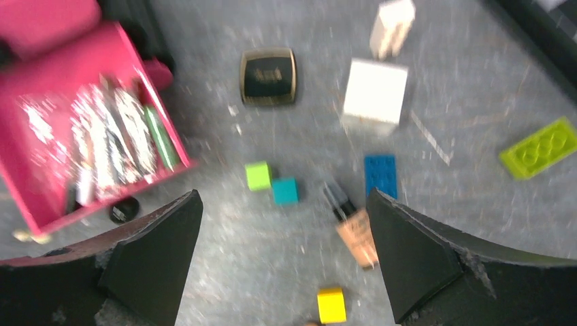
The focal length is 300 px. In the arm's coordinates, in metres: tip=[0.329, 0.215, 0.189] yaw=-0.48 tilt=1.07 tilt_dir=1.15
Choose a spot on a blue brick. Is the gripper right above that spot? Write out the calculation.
Blue brick: pixel (379, 166)
Going straight down, the gripper lands at: (303, 208)
Error right in the image ≈ 0.083 m
Error up in the image ≈ 0.046 m
Image right, in the arm's axes = (cos(yaw), sin(yaw)) = (cos(-0.48), sin(-0.48)) = (0.887, -0.462)
Image up, in the arm's axes = (-sin(yaw), cos(yaw)) = (0.462, 0.887)
Move = error right × image right + error up × image up = 0.083 × (0.887, -0.462) + 0.046 × (0.462, 0.887) = (0.095, 0.002) m
Goal = tip + move = (0.329, 0.215) + (0.095, 0.002) = (0.424, 0.217) m
Distance to move = √(0.095² + 0.002²) = 0.095 m
Lined up (within 0.02 m)? 0.095 ≥ 0.02, so no
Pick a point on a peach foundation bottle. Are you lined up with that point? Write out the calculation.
Peach foundation bottle: pixel (353, 227)
Going straight down, the gripper lands at: (303, 208)
Error right in the image ≈ 0.051 m
Error up in the image ≈ -0.020 m
Image right, in the arm's axes = (cos(yaw), sin(yaw)) = (cos(-0.48), sin(-0.48)) = (0.887, -0.462)
Image up, in the arm's axes = (-sin(yaw), cos(yaw)) = (0.462, 0.887)
Move = error right × image right + error up × image up = 0.051 × (0.887, -0.462) + (-0.020) × (0.462, 0.887) = (0.036, -0.041) m
Goal = tip + move = (0.329, 0.215) + (0.036, -0.041) = (0.365, 0.174) m
Distance to move = √(0.036² + (-0.041)²) = 0.055 m
Lined up (within 0.02 m)? 0.055 ≥ 0.02, so no
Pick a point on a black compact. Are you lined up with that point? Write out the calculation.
Black compact: pixel (267, 64)
Going straight down, the gripper lands at: (303, 208)
Error right in the image ≈ -0.040 m
Error up in the image ≈ 0.168 m
Image right, in the arm's axes = (cos(yaw), sin(yaw)) = (cos(-0.48), sin(-0.48)) = (0.887, -0.462)
Image up, in the arm's axes = (-sin(yaw), cos(yaw)) = (0.462, 0.887)
Move = error right × image right + error up × image up = -0.040 × (0.887, -0.462) + 0.168 × (0.462, 0.887) = (0.042, 0.167) m
Goal = tip + move = (0.329, 0.215) + (0.042, 0.167) = (0.371, 0.382) m
Distance to move = √(0.042² + 0.167²) = 0.172 m
Lined up (within 0.02 m)? 0.172 ≥ 0.02, so no
